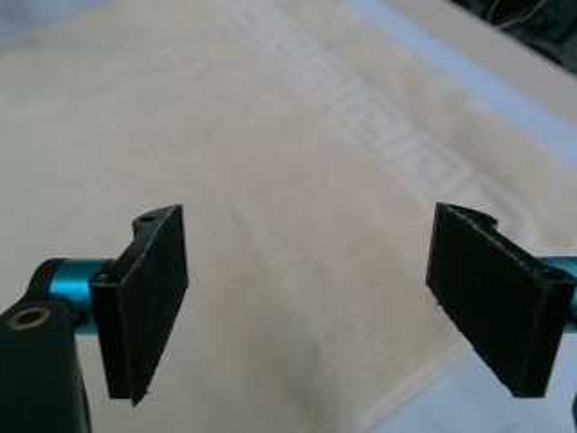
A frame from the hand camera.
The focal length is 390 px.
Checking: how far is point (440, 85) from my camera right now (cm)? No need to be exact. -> about 27 cm
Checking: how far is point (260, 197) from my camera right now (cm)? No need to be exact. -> about 21 cm
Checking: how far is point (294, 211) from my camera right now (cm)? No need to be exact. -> about 21 cm
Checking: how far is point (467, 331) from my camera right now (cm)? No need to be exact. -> about 9 cm
